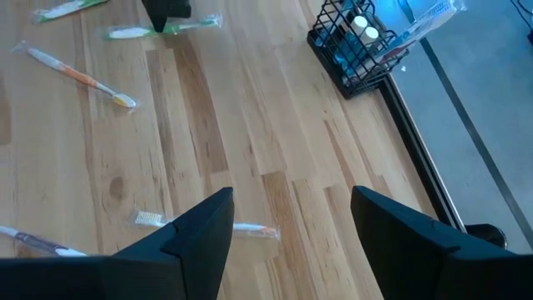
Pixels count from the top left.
The vertical direction in the image that takes the gripper away from the white cap at x=360, y=24 is down.
In image terms, the vertical direction the white cap at x=360, y=24 must move to reach the black rack at x=358, y=77 is down.
As seen in the photo, from the white cap at x=360, y=24 the gripper is off to the left.
